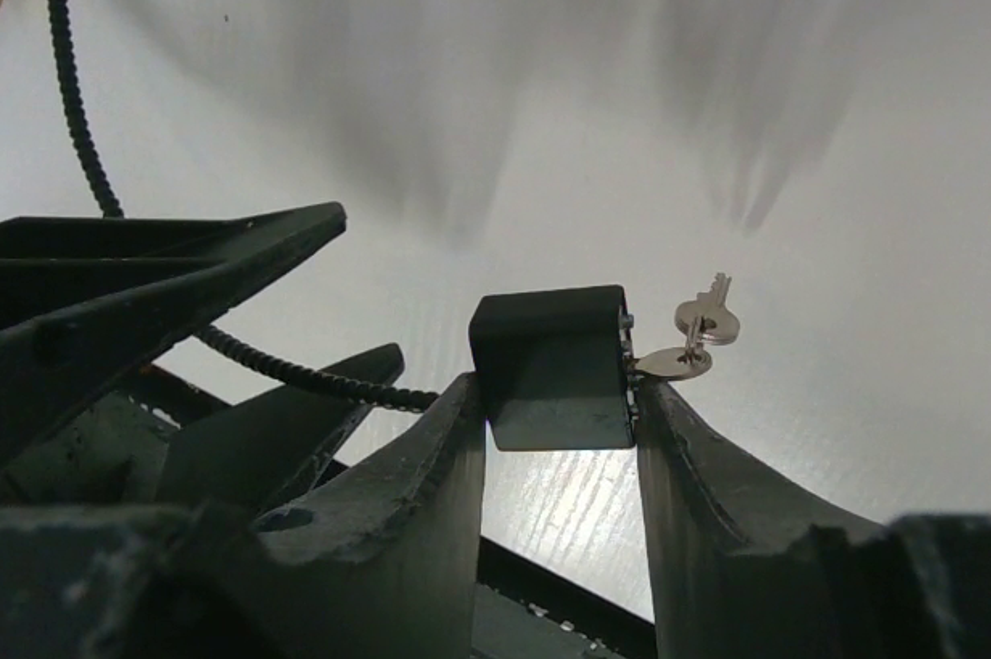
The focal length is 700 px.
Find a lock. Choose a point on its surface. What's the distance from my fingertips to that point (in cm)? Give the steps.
Where the fingertips would meet: pixel (561, 386), depth ≈ 14.9 cm
Lock: pixel (551, 351), depth ≈ 14.1 cm
Forward = object depth - fingertip depth = 14.1 - 14.9 = -0.8 cm
Right of the fingertips ≈ -0.2 cm
Down from the fingertips ≈ -0.8 cm
Total distance = √(forward² + right² + down²) = √((-0.8)² + (-0.2)² + (-0.8)²) = 1.1 cm
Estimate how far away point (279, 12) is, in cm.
20.7
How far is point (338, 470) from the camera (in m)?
0.285
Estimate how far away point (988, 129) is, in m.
0.154
